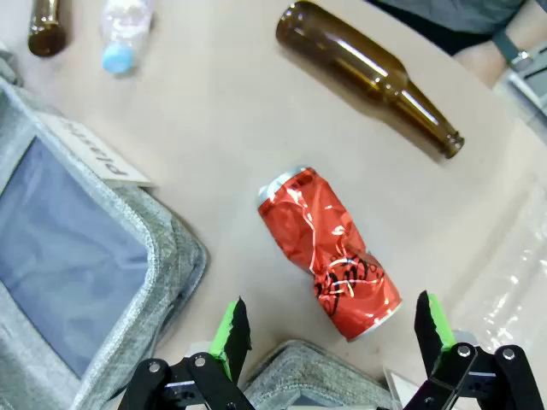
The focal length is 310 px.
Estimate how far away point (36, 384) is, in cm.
21.1
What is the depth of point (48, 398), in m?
0.21
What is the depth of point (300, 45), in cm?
24.4
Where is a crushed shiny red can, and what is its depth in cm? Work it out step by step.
Location: (312, 226)
Edges: (277, 178), (379, 324)
Size in pixels = √((379 − 277)² + (324 − 178)²) = 178 px
Actual size ≈ 11.9 cm
Depth = focal length × actual size ÷ size in pixels = 310 × 11.9 ÷ 178 = 20.7 cm
